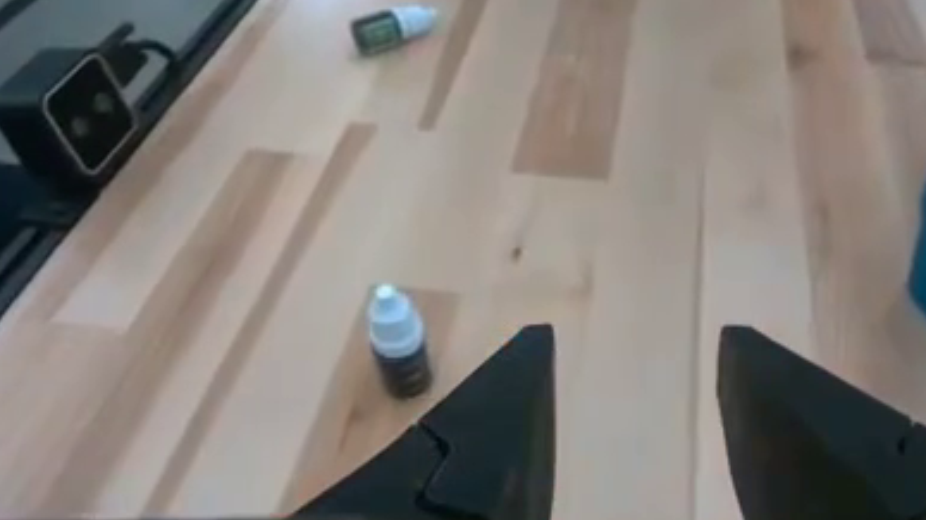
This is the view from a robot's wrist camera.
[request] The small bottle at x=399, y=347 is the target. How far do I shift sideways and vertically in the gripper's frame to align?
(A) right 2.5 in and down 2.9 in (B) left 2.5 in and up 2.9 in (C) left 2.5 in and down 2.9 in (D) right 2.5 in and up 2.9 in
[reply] C
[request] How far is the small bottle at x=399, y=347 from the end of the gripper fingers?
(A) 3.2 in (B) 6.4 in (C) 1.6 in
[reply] B
